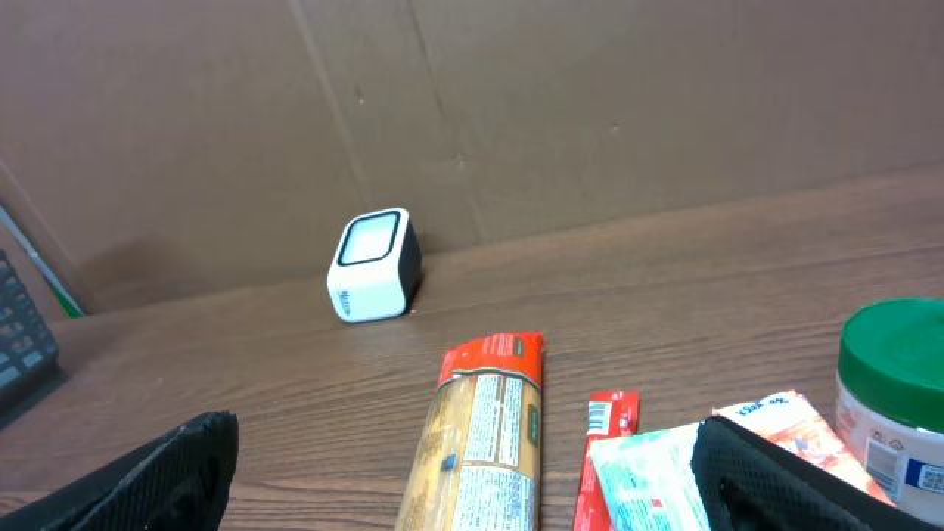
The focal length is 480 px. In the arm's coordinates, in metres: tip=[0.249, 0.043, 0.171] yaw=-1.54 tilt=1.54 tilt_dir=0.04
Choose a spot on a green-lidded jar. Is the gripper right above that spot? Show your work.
Green-lidded jar: at (890, 404)
Spot straight below the gripper: below the picture
Error right in the picture ≈ 0.153 m
Error up in the picture ≈ 0.084 m
Picture right, in the arm's axes = (cos(yaw), sin(yaw)) = (cos(-1.54), sin(-1.54)) = (0.031, -1.000)
Picture up, in the arm's axes = (-sin(yaw), cos(yaw)) = (1.000, 0.031)
Move = error right * picture right + error up * picture up = 0.153 * (0.031, -1.000) + 0.084 * (1.000, 0.031) = (0.089, -0.150) m
Target = tip + move = (0.249, 0.043) + (0.089, -0.150) = (0.338, -0.107) m
Distance to move = sqrt(0.089^2 + (-0.150)^2) = 0.174 m
Lined up (within 0.02 m)? 0.174 >= 0.02, so no
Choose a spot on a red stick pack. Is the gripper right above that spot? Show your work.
Red stick pack: at (614, 404)
Spot straight below the gripper: below the picture
Error right in the picture ≈ 0.053 m
Error up in the picture ≈ 0.178 m
Picture right, in the arm's axes = (cos(yaw), sin(yaw)) = (cos(-1.54), sin(-1.54)) = (0.031, -1.000)
Picture up, in the arm's axes = (-sin(yaw), cos(yaw)) = (1.000, 0.031)
Move = error right * picture right + error up * picture up = 0.053 * (0.031, -1.000) + 0.178 * (1.000, 0.031) = (0.180, -0.047) m
Target = tip + move = (0.249, 0.043) + (0.180, -0.047) = (0.429, -0.004) m
Distance to move = sqrt(0.180^2 + (-0.047)^2) = 0.186 m
Lined up (within 0.02 m)? 0.186 >= 0.02, so no
